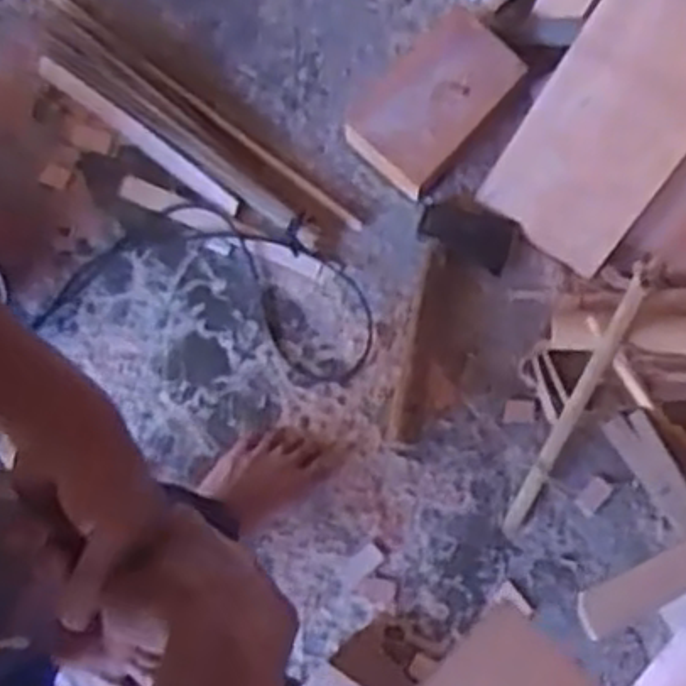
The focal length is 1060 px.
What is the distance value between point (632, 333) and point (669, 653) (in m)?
0.369

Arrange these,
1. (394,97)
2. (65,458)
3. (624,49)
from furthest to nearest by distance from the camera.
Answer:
1. (394,97)
2. (624,49)
3. (65,458)

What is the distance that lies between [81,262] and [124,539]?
83.9 cm

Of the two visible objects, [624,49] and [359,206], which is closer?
[624,49]

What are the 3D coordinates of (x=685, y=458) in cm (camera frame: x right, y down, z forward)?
(41.9, 14.2, 126.1)

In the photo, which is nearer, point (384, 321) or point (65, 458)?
point (65, 458)

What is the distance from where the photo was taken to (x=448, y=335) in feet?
4.340

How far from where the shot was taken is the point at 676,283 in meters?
1.278

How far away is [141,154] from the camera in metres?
1.372

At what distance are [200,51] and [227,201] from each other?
20.2cm

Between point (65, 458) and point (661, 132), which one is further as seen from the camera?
point (661, 132)

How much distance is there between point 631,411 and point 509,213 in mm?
297

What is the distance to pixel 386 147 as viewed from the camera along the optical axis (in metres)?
1.331

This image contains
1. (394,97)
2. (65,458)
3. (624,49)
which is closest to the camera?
(65,458)

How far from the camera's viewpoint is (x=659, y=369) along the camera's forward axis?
1.274 metres

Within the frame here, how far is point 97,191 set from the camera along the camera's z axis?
1374 millimetres

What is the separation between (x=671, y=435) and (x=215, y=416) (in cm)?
56.3

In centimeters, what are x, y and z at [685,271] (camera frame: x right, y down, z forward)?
(42.2, -8.9, 127.3)

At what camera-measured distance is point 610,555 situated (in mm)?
1288

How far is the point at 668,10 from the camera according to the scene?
1.189 meters

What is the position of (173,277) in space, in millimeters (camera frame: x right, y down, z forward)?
(-211, -82, 1357)

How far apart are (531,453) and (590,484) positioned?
0.274ft

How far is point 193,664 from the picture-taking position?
1.633 feet
